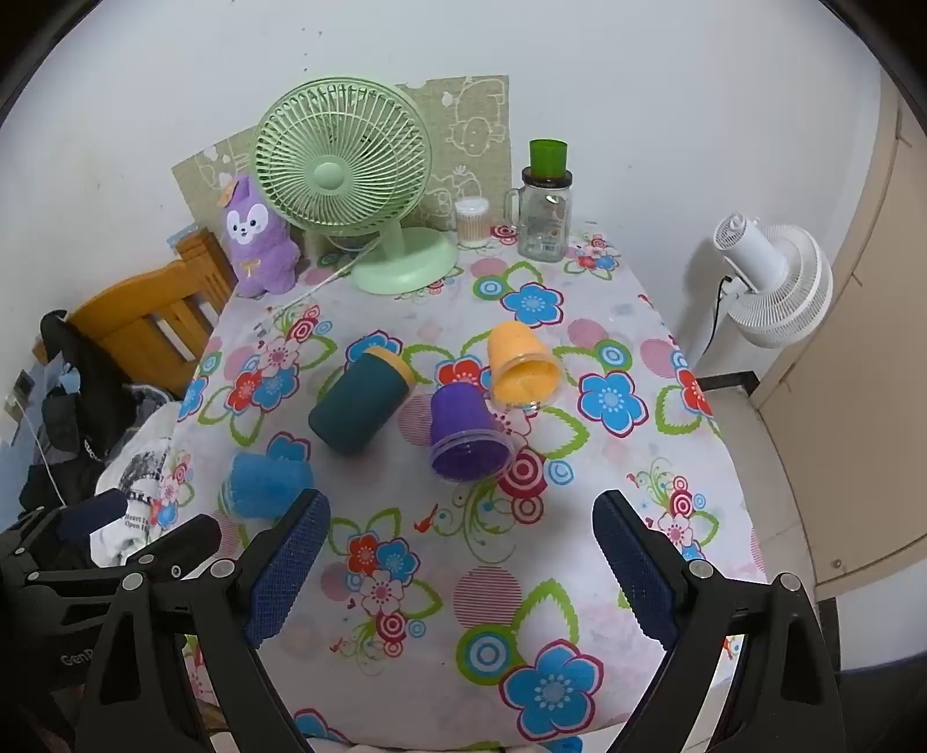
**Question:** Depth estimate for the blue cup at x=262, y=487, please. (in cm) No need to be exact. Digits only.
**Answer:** 28

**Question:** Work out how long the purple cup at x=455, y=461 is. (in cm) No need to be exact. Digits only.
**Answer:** 9

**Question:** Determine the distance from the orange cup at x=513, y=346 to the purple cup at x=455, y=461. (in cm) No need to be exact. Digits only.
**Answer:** 12

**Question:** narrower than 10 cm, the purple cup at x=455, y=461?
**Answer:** yes

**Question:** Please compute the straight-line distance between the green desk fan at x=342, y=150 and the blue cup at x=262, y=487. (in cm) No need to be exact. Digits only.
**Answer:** 34

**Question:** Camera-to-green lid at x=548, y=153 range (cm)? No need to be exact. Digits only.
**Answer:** 38

